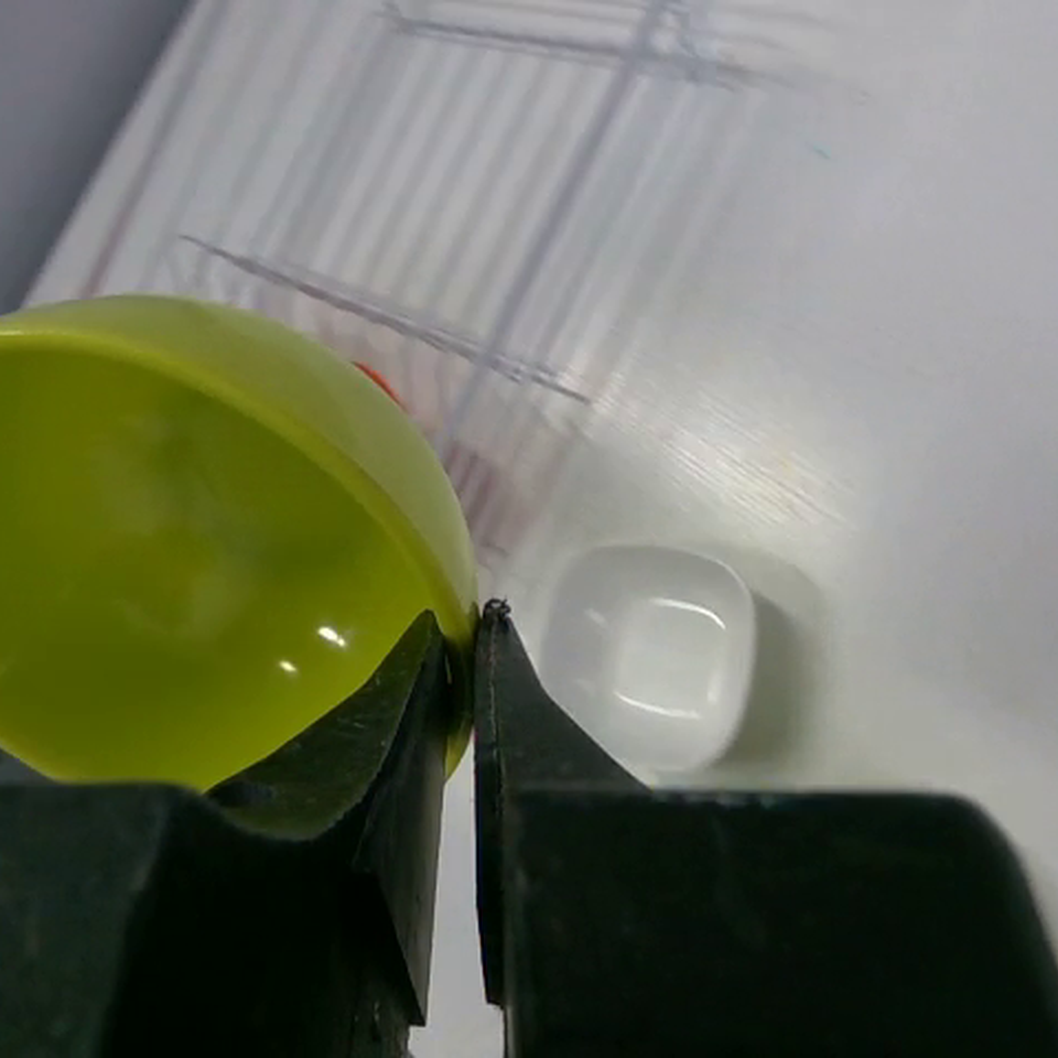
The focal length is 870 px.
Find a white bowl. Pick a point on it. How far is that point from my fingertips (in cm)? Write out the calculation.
Where the fingertips would meet: pixel (465, 631), depth ≈ 14.9 cm
White bowl: pixel (651, 627), depth ≈ 43.4 cm
Ahead = object depth − fingertip depth = 43.4 − 14.9 = 28.5 cm
Right of the fingertips ≈ 8.3 cm
Down from the fingertips ≈ 3.3 cm
Straight-line distance = √(ahead² + right² + down²) = √(28.5² + 8.3² + 3.3²) = 29.9 cm
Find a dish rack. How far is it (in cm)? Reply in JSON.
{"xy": [450, 188], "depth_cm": 55.0}
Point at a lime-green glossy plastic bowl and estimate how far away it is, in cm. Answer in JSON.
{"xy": [142, 527], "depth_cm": 17.9}
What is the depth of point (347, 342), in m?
0.57
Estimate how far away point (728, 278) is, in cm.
45.1
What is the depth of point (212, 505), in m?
0.18
